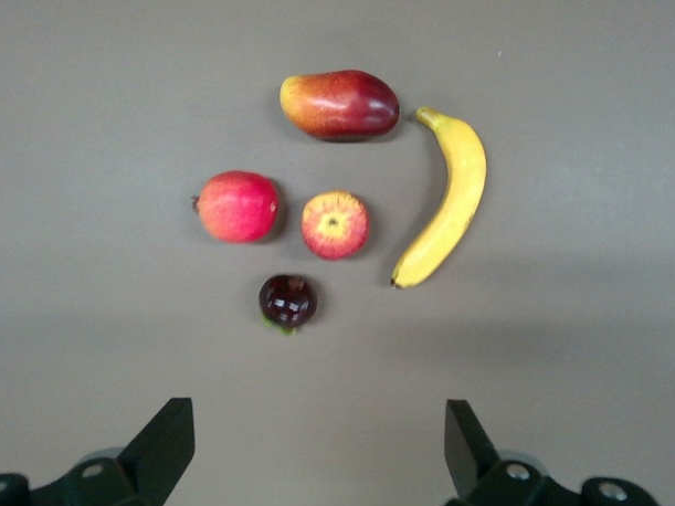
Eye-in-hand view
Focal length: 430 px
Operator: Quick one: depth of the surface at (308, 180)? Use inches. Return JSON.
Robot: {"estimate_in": 18.9}
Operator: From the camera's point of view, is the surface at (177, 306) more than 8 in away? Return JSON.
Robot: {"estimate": true}
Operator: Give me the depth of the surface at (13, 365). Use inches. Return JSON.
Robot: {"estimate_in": 20.4}
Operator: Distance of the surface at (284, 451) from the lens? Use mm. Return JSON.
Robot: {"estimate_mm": 504}
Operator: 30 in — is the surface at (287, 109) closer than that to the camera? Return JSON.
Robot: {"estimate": true}
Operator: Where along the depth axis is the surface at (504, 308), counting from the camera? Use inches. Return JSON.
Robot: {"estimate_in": 18.6}
